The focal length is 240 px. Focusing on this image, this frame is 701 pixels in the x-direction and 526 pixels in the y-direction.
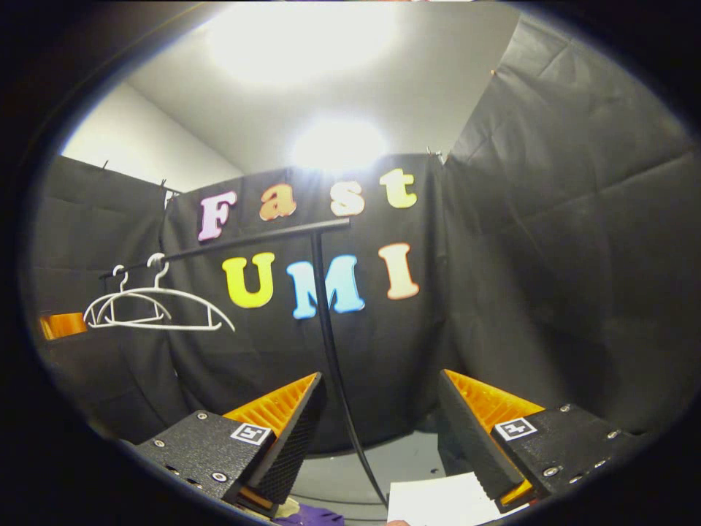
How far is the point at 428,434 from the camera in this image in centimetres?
107.9

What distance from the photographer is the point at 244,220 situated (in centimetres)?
126.6

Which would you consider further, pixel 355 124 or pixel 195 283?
pixel 355 124

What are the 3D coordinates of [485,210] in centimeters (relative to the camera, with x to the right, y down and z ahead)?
(52.7, -24.0, 79.2)

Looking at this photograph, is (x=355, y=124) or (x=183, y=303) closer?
(x=183, y=303)

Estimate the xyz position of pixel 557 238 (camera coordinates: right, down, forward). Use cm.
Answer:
(50.9, -7.5, 41.0)

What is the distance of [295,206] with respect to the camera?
4.180 feet

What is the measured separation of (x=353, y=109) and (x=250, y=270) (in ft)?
7.694

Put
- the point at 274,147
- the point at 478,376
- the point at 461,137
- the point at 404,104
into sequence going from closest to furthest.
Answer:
the point at 478,376, the point at 461,137, the point at 404,104, the point at 274,147

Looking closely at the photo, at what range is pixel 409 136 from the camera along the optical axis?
2.731m

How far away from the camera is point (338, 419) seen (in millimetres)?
1055

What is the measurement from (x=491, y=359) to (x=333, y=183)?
127.1cm

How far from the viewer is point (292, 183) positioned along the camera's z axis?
1310 millimetres

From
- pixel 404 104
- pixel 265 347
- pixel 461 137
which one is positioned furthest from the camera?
pixel 404 104

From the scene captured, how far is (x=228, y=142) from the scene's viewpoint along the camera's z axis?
2.395m

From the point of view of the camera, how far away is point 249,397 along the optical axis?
1005mm

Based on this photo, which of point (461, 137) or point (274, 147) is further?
point (274, 147)

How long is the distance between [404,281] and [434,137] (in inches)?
108.37

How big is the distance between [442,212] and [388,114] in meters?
2.022

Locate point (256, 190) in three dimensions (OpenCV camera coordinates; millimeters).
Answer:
(-593, -507, 1312)

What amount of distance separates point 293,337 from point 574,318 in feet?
3.780

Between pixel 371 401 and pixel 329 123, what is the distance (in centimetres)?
314.5

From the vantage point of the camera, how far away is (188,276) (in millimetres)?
1153
